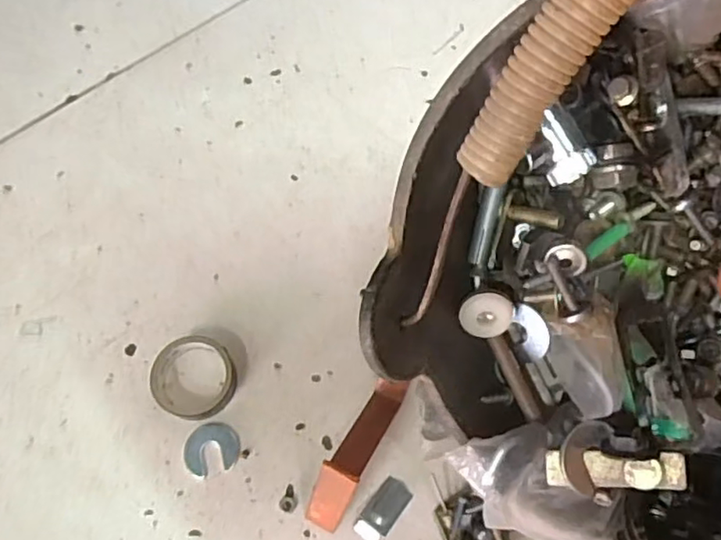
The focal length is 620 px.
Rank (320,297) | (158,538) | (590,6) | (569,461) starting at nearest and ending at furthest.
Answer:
1. (590,6)
2. (569,461)
3. (158,538)
4. (320,297)

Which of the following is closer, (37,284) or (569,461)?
(569,461)

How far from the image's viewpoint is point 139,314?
44.0 centimetres

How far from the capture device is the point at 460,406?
0.985ft

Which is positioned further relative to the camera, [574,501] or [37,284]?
[37,284]

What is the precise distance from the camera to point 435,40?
0.530 m

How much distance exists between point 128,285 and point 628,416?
0.335m

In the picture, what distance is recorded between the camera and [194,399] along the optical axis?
0.419m

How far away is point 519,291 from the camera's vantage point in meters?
0.311

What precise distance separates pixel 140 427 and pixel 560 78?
345mm

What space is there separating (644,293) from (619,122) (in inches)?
3.49

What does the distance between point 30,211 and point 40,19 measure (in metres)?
0.185

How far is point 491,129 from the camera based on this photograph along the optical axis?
0.667 ft

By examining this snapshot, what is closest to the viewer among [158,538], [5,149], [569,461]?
[569,461]

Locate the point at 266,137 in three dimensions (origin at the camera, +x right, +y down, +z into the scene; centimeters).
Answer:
(-7.4, -10.5, 49.6)

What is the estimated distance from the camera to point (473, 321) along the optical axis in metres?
0.308

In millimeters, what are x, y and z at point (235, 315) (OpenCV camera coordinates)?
(-88, 32, 440)

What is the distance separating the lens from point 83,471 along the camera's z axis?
40.6 centimetres

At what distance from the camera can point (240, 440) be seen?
16.15 inches

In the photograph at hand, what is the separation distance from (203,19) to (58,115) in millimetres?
145

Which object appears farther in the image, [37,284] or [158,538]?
[37,284]

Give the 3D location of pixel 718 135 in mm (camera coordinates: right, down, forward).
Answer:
(190, -72, 332)

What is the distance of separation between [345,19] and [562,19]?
0.388 meters
